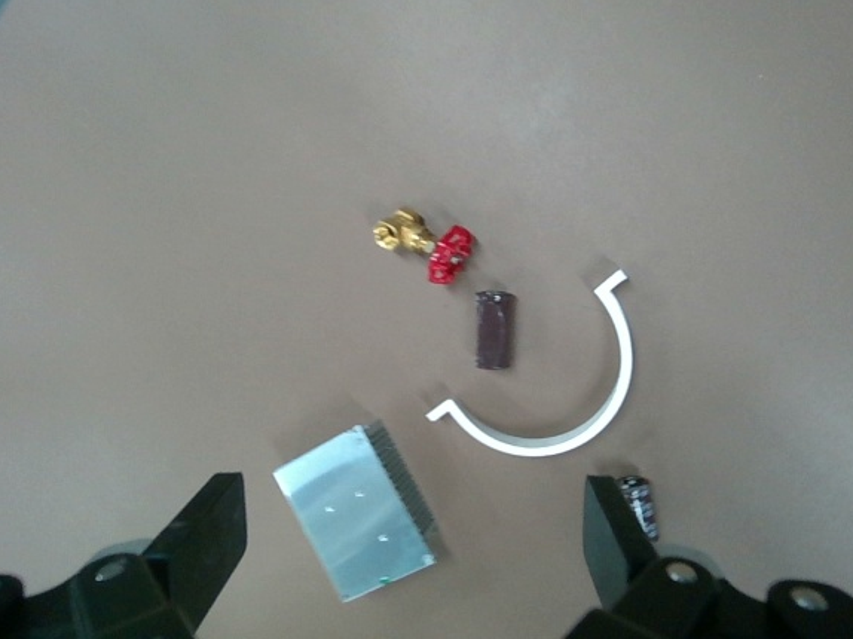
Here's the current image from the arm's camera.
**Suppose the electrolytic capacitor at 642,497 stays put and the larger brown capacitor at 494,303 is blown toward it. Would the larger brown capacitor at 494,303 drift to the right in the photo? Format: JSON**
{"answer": "yes"}

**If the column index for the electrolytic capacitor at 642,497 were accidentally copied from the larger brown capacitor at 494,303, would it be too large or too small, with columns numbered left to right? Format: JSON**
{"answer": "too small"}

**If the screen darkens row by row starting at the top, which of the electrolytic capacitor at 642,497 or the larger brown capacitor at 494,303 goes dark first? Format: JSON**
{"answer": "the larger brown capacitor"}

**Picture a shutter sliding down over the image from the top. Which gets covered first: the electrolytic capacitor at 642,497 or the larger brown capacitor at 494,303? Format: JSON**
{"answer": "the larger brown capacitor"}

